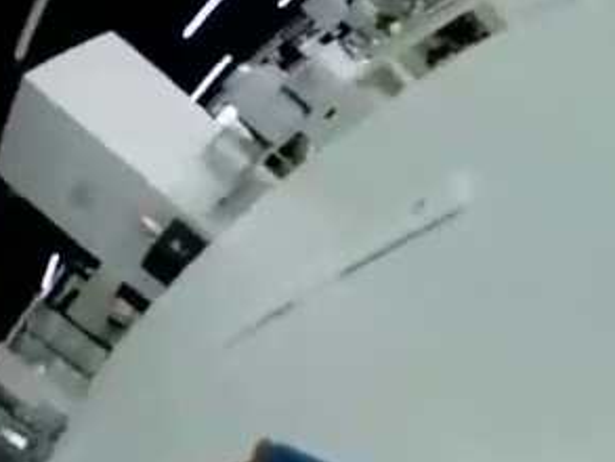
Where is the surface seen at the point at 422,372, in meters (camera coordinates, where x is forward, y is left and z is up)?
(0.201, -0.056, -0.068)

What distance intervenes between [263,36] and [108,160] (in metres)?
4.684

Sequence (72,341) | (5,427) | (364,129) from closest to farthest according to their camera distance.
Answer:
(364,129) → (5,427) → (72,341)

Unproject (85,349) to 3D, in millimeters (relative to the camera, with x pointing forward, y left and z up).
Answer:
(5942, 3410, -1541)

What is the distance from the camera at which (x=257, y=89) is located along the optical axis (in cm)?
241.0

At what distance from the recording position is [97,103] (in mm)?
2810

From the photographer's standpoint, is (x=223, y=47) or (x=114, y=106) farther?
(x=223, y=47)

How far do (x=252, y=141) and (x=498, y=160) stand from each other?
2542 mm

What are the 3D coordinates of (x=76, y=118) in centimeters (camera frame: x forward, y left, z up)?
(264.1, 152.7, 86.0)

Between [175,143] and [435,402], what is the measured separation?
3.189 m

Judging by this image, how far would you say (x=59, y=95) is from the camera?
2632 millimetres

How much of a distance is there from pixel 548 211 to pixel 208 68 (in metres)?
6.586

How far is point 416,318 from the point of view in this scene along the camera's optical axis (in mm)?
241

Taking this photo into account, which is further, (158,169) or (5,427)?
(5,427)

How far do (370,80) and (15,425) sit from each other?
576.6 centimetres

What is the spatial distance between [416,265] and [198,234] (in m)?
2.741

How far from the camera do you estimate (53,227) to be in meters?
3.261

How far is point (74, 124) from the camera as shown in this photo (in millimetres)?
2658

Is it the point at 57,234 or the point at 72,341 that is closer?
the point at 57,234

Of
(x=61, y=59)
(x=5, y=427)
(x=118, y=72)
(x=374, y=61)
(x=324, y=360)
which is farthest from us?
(x=5, y=427)

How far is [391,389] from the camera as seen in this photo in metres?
0.208

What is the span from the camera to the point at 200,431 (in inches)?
14.16

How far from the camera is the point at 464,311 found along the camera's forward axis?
0.698ft
